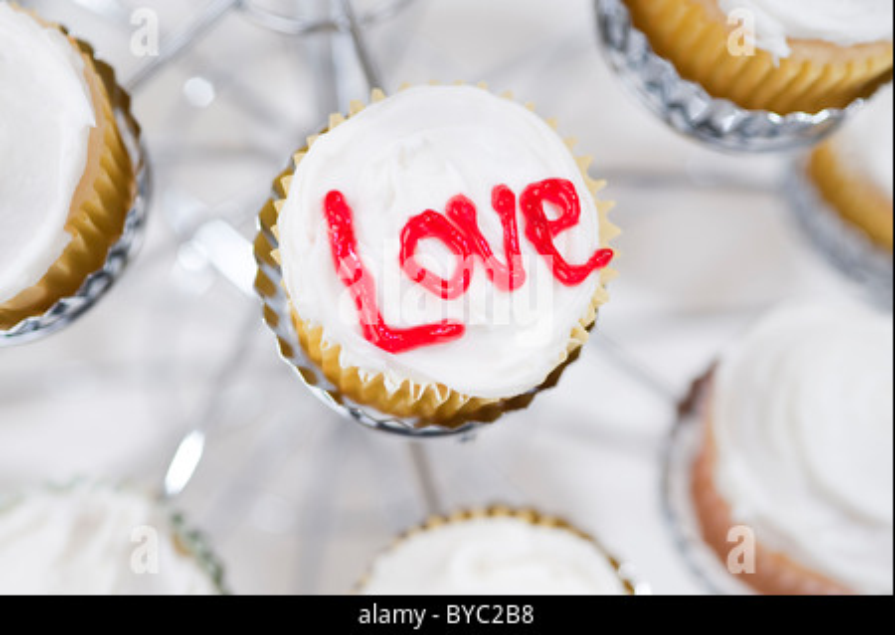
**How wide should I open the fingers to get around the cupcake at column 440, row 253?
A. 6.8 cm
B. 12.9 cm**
A. 6.8 cm

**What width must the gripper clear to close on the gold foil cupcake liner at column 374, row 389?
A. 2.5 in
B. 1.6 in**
A. 2.5 in

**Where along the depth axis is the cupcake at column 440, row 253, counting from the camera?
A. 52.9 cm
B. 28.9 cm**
B. 28.9 cm

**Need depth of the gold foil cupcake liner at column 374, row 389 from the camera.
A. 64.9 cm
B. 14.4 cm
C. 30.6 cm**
C. 30.6 cm

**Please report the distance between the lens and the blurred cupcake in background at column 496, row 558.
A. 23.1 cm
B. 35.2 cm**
B. 35.2 cm

